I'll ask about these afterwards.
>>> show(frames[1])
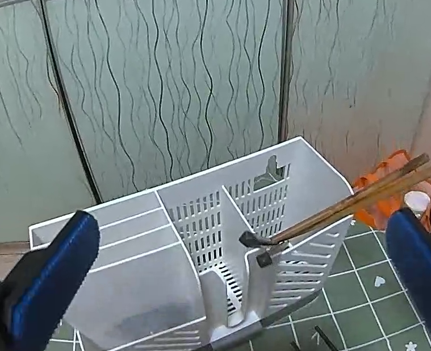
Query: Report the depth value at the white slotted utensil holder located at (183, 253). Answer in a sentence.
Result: The distance from the camera to the white slotted utensil holder located at (183, 253) is 23 cm.
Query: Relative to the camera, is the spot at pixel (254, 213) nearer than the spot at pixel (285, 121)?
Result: Yes
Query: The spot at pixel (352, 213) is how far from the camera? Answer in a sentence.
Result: From the viewpoint of this photo, the spot at pixel (352, 213) is 26 cm away.
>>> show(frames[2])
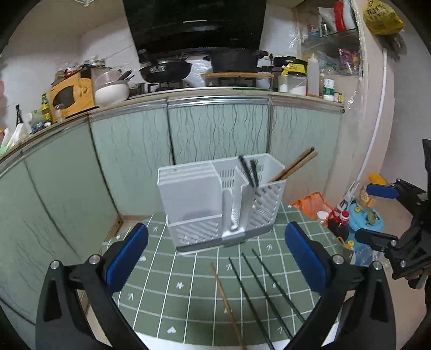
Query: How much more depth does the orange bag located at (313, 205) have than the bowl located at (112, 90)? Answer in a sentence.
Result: From the camera, the orange bag located at (313, 205) is more distant than the bowl located at (112, 90) by 19 cm.
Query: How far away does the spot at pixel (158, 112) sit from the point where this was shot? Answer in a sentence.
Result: The spot at pixel (158, 112) appears at a camera distance of 66 cm.
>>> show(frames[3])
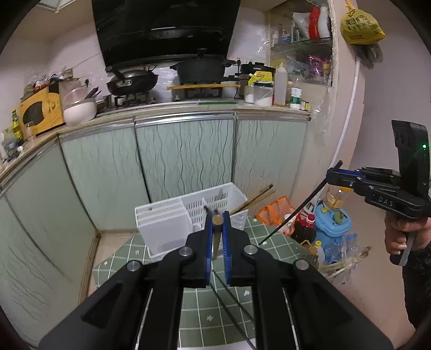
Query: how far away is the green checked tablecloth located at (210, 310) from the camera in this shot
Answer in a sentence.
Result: Seen from the camera, the green checked tablecloth located at (210, 310) lies at a depth of 30 cm.
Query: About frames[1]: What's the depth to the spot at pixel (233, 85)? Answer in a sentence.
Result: The z-distance from the camera to the spot at pixel (233, 85) is 69 cm.
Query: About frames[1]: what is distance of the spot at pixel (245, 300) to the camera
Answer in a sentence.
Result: The spot at pixel (245, 300) is at a depth of 28 cm.
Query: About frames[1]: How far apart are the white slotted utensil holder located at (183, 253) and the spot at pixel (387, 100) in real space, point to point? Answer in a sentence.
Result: The vector from the white slotted utensil holder located at (183, 253) to the spot at pixel (387, 100) has a length of 75 cm.
